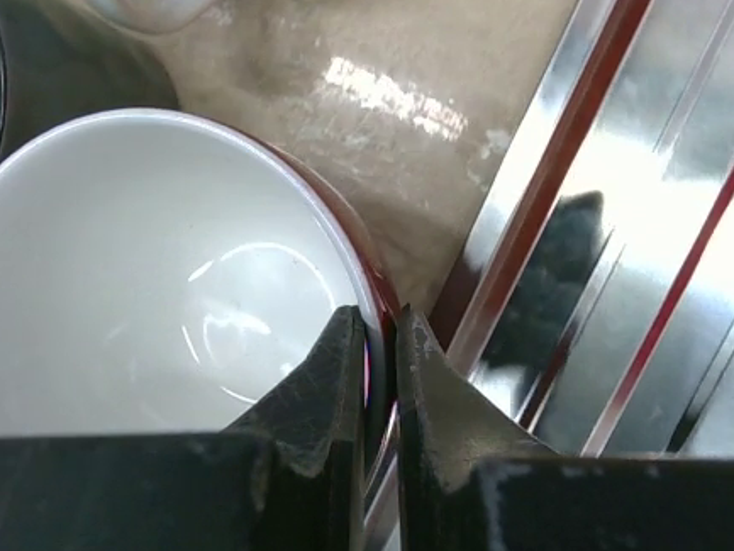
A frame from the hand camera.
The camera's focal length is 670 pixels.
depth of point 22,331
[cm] approximately 17.4cm
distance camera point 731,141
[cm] approximately 19.6cm
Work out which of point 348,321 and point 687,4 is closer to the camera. point 348,321
